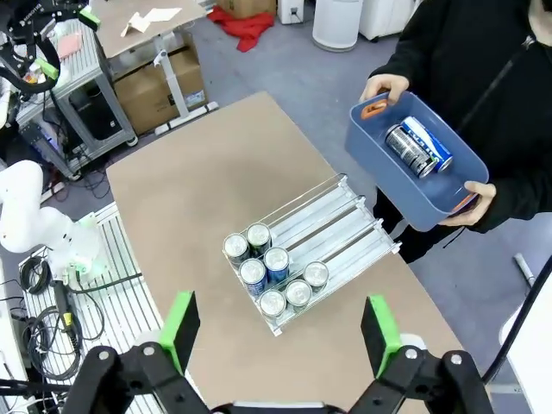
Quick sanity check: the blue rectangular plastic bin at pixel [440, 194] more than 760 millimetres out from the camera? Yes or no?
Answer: No.
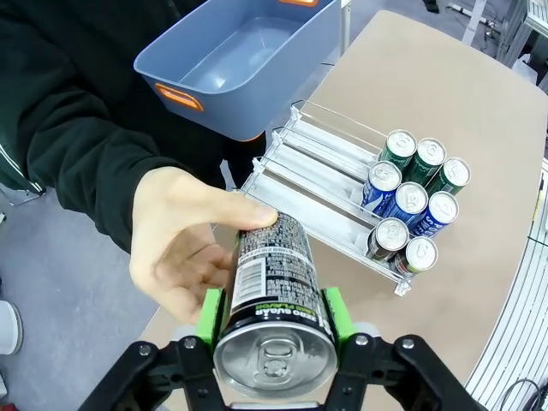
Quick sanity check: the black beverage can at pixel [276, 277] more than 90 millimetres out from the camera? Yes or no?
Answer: Yes.
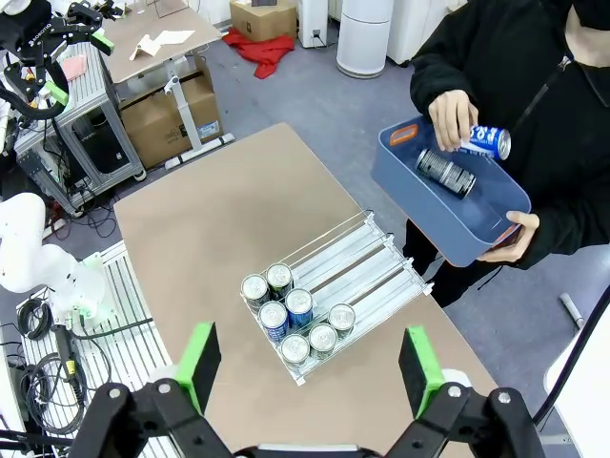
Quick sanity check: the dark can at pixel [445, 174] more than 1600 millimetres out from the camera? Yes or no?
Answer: No.
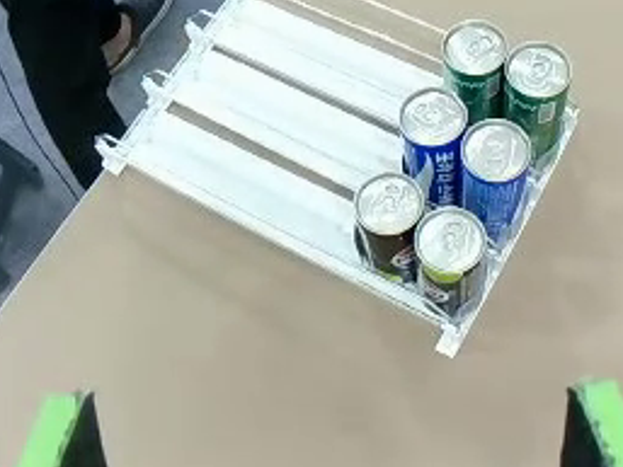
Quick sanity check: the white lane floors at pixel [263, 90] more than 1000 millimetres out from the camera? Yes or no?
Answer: No.
